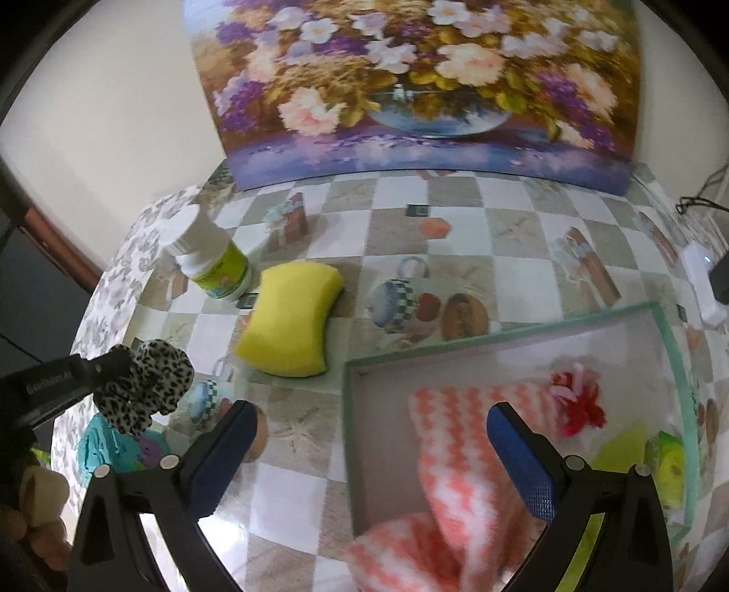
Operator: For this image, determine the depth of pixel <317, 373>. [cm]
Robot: I'd estimate 22.1 cm.
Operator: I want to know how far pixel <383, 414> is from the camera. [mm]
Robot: 195 mm.
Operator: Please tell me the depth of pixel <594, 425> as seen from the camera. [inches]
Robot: Depth: 5.6 in.
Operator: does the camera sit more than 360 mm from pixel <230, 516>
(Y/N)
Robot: N
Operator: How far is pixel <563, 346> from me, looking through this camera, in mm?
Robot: Somewhere near 187 mm.
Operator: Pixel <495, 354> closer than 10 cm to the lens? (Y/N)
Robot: N
